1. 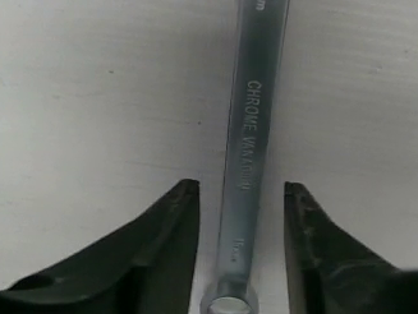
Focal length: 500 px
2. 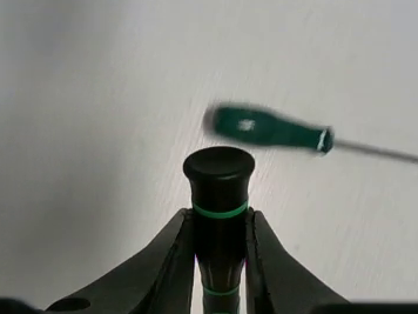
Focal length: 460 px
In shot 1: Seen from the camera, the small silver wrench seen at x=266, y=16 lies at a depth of 13.3 centimetres.
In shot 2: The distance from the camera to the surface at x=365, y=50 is 38.6 centimetres.
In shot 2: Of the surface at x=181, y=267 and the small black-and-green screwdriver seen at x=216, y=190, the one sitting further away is the small black-and-green screwdriver seen at x=216, y=190.
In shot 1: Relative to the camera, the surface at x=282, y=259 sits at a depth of 19.1 centimetres.
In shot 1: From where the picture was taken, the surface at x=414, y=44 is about 13.9 centimetres away.
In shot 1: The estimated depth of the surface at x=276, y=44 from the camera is 13.8 centimetres.
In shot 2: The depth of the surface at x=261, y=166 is 37.0 centimetres.
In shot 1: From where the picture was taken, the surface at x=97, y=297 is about 6.6 centimetres away.
